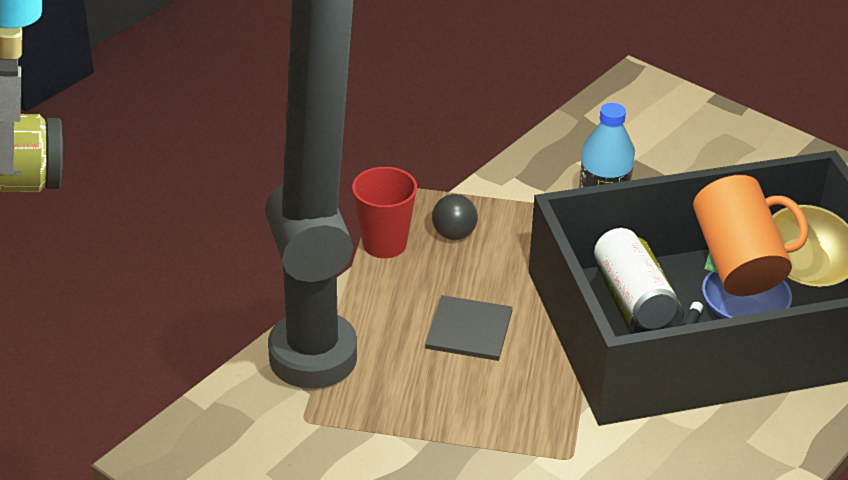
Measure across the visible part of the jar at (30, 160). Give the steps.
Actual size ≈ 7.3 cm
Opposite edges: (30, 191), (31, 114)
Size in the image = sqrt((31 - 30)^2 + (191 - 114)^2) = 77 px
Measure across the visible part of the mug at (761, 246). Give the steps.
Actual size ≈ 12.9 cm
Opposite edges: (735, 176), (776, 285)
Size in the image = sqrt((776 - 735)^2 + (285 - 176)^2) = 116 px
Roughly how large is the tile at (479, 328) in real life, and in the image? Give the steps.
Actual size ≈ 8.4 cm
Opposite edges: (433, 321), (505, 333)
Size in the image = sqrt((505 - 433)^2 + (333 - 321)^2) = 73 px
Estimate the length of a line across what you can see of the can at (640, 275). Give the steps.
Actual size ≈ 5.1 cm
Opposite edges: (616, 292), (655, 266)
Size in the image = sqrt((655 - 616)^2 + (292 - 266)^2) = 47 px
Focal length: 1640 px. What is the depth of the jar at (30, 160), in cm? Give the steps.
Distance = focal length * actual size / size in the image = 1640 * 7.3 / 77 = 155.5 cm
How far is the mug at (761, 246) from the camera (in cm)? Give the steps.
Distance = focal length * actual size / size in the image = 1640 * 12.9 / 116 = 182.4 cm
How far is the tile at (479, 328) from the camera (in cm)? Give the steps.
Distance = focal length * actual size / size in the image = 1640 * 8.4 / 73 = 188.7 cm
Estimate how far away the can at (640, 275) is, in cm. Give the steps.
Distance = focal length * actual size / size in the image = 1640 * 5.1 / 47 = 178.0 cm
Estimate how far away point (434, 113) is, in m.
3.293
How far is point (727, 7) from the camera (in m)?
3.614
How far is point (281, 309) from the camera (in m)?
2.844
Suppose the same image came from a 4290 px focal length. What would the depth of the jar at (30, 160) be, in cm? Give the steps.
Distance = focal length * actual size / size in the image = 4290 * 7.3 / 77 = 406.7 cm
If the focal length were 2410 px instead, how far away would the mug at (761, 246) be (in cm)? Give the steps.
Distance = focal length * actual size / size in the image = 2410 * 12.9 / 116 = 268.0 cm
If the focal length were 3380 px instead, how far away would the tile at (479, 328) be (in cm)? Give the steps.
Distance = focal length * actual size / size in the image = 3380 * 8.4 / 73 = 388.9 cm
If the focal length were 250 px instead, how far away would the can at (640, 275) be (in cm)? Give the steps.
Distance = focal length * actual size / size in the image = 250 * 5.1 / 47 = 27.1 cm
